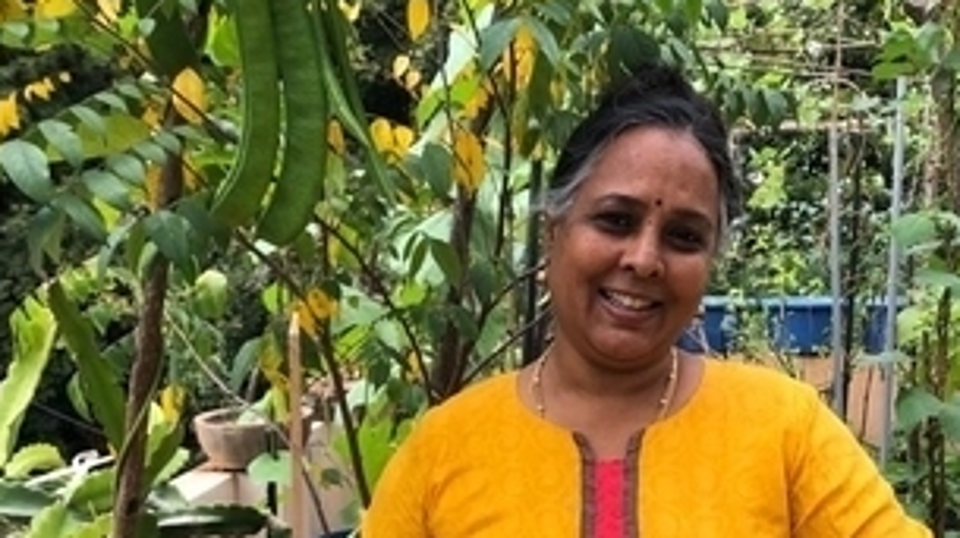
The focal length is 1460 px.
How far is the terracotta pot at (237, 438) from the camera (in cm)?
384.2
